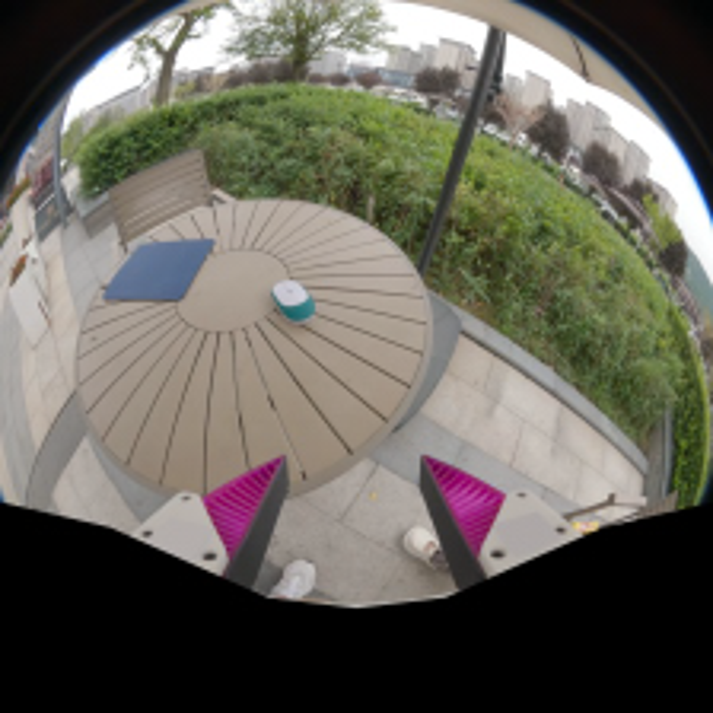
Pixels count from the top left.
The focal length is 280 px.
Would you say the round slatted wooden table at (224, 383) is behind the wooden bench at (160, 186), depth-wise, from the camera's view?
no
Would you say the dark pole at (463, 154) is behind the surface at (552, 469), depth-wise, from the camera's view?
no
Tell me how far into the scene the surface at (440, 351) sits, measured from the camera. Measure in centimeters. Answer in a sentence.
In camera coordinates, the surface at (440, 351) has a depth of 120.7cm.
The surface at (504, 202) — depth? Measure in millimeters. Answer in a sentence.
The surface at (504, 202) is at a depth of 1314mm.
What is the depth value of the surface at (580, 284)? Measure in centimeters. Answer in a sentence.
The surface at (580, 284) is at a depth of 134.1cm.
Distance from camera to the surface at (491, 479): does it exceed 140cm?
no
